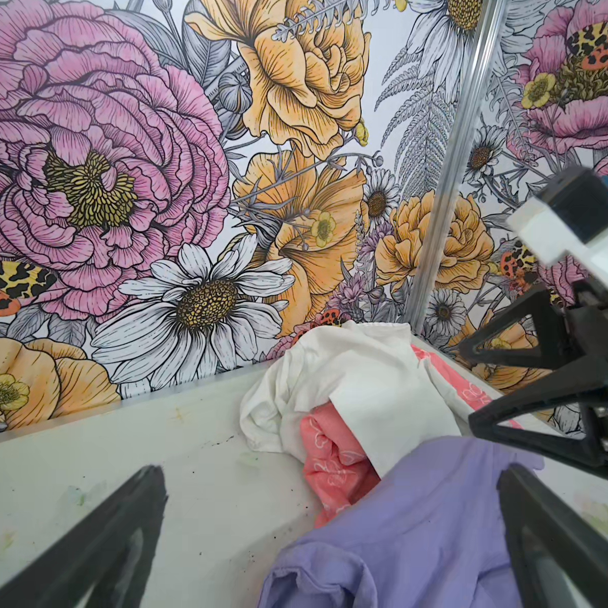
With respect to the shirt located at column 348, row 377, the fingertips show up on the left side of the frame.
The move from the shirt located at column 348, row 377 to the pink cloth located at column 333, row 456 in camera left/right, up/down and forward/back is 1.9 centimeters left, 9.6 centimeters down and 1.1 centimeters forward.
